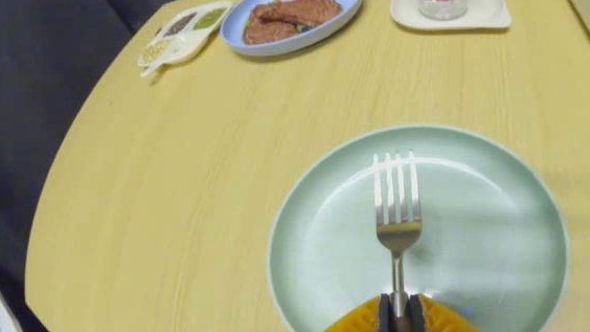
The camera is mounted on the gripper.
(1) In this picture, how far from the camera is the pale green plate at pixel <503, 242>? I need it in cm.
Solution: 18.9
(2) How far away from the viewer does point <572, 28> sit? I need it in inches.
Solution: 10.3
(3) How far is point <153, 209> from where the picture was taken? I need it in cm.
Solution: 33.6
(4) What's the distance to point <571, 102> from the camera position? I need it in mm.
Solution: 225
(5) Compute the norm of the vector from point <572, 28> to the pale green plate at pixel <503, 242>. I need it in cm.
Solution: 31.5
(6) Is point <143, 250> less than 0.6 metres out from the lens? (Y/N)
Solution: Y
